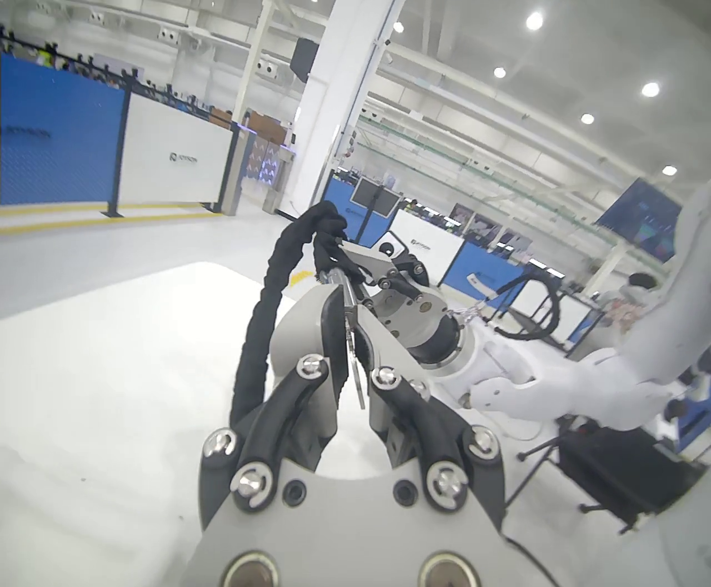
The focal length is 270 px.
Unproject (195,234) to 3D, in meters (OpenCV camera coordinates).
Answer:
(-1.569, -0.714, 2.614)

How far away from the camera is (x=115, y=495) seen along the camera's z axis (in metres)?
0.219

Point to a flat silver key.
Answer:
[354, 368]

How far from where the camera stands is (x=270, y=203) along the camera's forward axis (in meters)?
4.328

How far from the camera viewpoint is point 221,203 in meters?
3.421

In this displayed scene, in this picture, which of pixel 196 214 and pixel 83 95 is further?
pixel 196 214

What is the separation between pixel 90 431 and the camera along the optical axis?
0.830ft

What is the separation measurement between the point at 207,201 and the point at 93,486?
3.703 m

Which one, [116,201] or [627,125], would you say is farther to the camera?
[627,125]

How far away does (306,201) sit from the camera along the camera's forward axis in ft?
14.280

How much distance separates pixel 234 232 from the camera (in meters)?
3.081

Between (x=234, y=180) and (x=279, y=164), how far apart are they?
3.566 ft

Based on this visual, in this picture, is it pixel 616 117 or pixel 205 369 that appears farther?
pixel 616 117

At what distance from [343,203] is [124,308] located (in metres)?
4.477

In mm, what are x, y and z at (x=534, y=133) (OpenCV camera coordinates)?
(3201, -3031, 4435)

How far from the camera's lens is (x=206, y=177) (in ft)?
9.911

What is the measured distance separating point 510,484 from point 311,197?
14.083 ft

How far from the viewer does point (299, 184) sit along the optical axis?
429.2 centimetres
